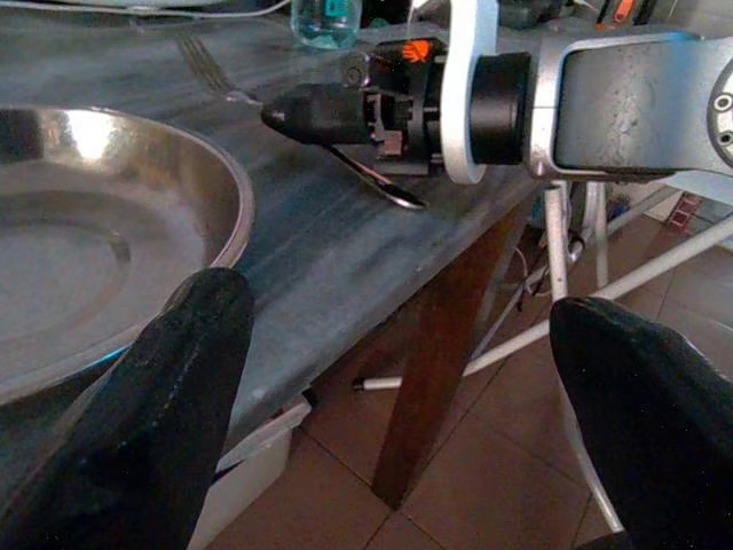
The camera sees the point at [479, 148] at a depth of 0.192 metres.
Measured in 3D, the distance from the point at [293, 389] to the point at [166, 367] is 0.086 metres.
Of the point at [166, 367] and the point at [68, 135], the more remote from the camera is the point at [68, 135].
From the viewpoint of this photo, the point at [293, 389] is 0.148 metres away.
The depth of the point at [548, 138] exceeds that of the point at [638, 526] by 0.106 metres.
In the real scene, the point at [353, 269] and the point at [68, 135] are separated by 0.134 metres, point to point.
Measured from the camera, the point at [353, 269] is 0.185 metres away.
